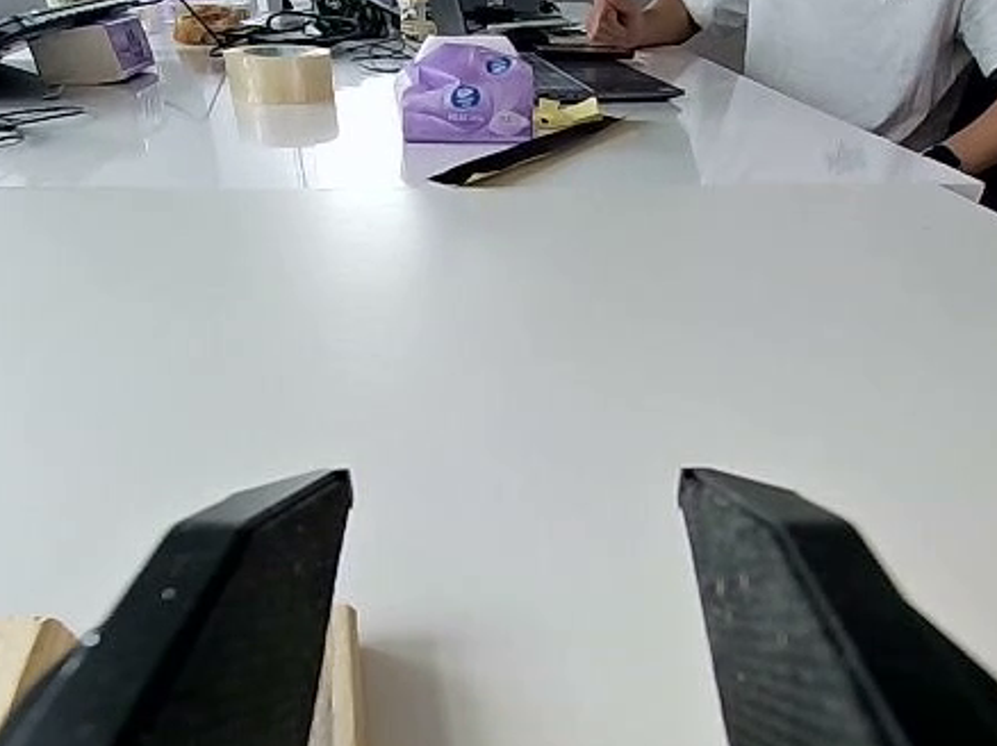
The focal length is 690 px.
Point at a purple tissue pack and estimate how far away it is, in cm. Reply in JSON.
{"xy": [465, 92], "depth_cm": 58.1}
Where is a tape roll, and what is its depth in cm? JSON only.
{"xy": [267, 71], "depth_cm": 70.5}
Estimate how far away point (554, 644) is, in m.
0.177
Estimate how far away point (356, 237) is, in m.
0.412
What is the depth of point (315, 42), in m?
0.981
